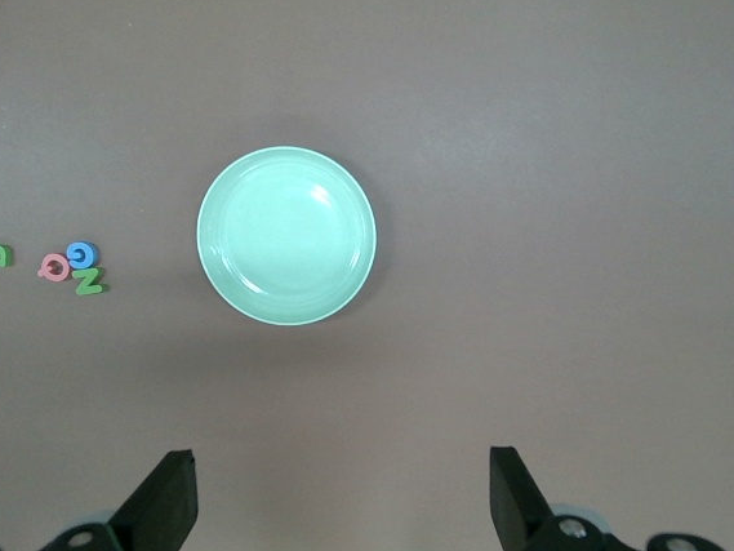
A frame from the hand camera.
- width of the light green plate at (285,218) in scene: 19.6 centimetres
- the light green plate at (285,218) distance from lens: 57.0 centimetres
